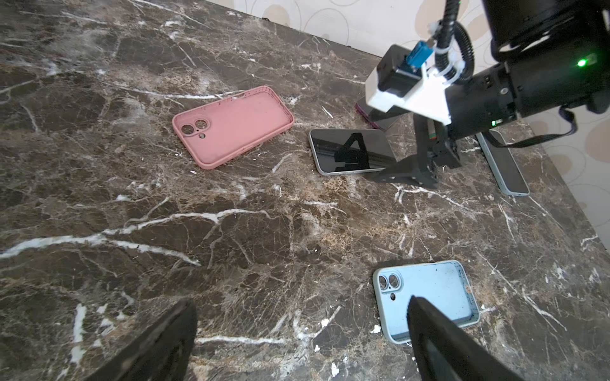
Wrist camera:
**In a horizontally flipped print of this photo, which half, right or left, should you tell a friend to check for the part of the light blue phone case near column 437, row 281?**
left

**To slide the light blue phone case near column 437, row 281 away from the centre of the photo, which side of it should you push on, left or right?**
left

